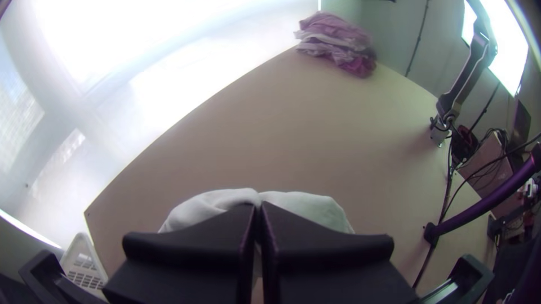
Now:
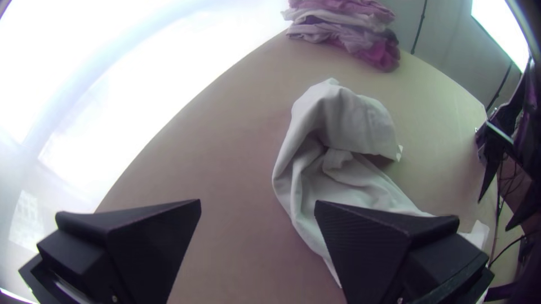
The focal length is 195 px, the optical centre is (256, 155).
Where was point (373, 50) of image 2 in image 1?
[353, 63]
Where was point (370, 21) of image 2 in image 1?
[352, 43]
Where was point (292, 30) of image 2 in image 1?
[300, 46]
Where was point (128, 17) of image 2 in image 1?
[193, 23]
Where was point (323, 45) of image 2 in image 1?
[320, 58]
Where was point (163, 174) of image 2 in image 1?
[211, 120]
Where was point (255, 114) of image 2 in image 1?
[270, 94]
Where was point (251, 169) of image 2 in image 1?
[265, 120]
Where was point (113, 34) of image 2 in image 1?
[182, 32]
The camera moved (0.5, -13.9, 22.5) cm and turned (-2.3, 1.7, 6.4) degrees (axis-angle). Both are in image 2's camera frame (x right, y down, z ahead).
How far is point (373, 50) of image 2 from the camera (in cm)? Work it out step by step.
Same point in image 1: (353, 63)
Lens distortion: too large to triangulate
Depth by eye ~ 37.3 cm
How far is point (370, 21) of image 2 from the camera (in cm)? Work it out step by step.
Same point in image 1: (352, 43)
Lens distortion: too large to triangulate
Depth by eye ~ 33.7 cm
